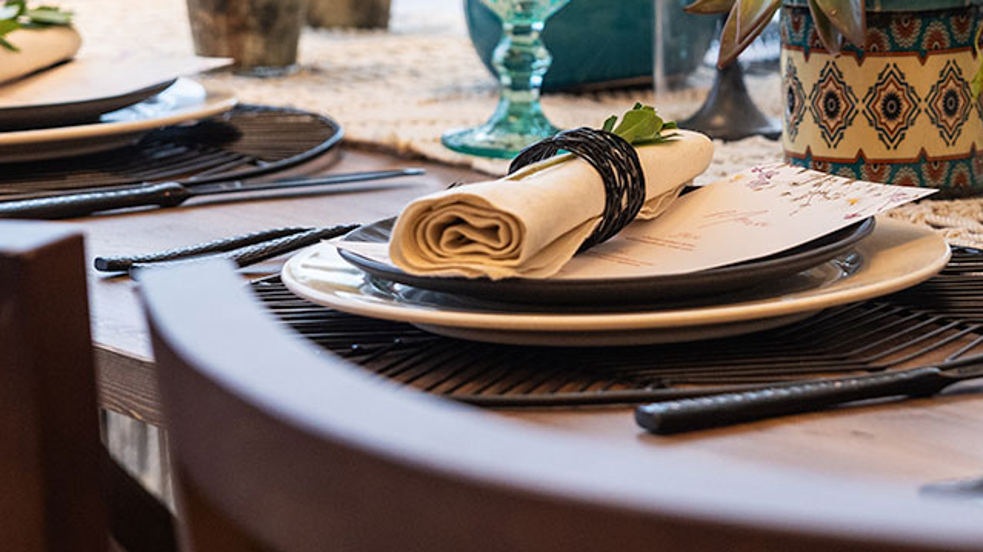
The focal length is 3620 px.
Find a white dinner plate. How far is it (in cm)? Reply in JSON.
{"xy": [614, 329], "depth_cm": 148.6}
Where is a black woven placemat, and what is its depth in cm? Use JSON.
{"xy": [716, 366], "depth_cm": 147.9}
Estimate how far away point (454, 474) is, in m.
1.065
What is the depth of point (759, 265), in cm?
152.2
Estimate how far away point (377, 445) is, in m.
1.086
